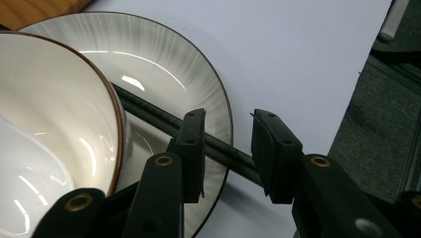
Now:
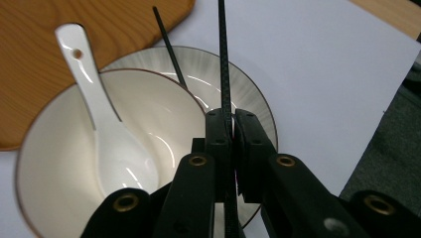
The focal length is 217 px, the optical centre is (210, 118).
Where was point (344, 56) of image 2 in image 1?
[309, 14]
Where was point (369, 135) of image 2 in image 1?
[346, 101]
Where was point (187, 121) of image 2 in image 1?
[100, 104]
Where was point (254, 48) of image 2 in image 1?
[203, 12]
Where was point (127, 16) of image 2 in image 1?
out of view
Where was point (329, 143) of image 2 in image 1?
[300, 116]
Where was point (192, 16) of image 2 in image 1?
out of view
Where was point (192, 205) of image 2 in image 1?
on the gripper
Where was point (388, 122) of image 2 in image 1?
[364, 95]
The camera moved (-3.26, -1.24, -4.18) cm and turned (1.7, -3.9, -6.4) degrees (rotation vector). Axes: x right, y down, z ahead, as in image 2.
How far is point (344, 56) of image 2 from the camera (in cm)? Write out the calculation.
In image 1: (309, 14)
Lens distortion: small
With the camera's turn undone = (309, 14) rotated by (-1.7, 3.9, 6.4) degrees = (337, 31)
Parallax in y = 31 − 56 = -25 px
Pixels from centre = 31 − 118 = -87 px
Depth = (focal length × move down − pixels from centre × move ahead) / parallax = (217 × (-1.24) − (-87) × (-4.18)) / (-25) = (-269.08 − 363.66) / (-25) = -632.74 / (-25) = 25.3 cm
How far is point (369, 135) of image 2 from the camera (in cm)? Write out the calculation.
In image 1: (346, 101)
Lens distortion: small
With the camera's turn undone = (346, 101) rotated by (-1.7, 3.9, 6.4) degrees = (368, 124)
Parallax in y = 124 − 135 = -11 px
Pixels from centre = 124 − 118 = 6 px
Depth = (focal length × move down − pixels from centre × move ahead) / parallax = (217 × (-1.24) − 6 × (-4.18)) / (-11) = (-269.08 − (-25.08)) / (-11) = -244 / (-11) = 22.2 cm
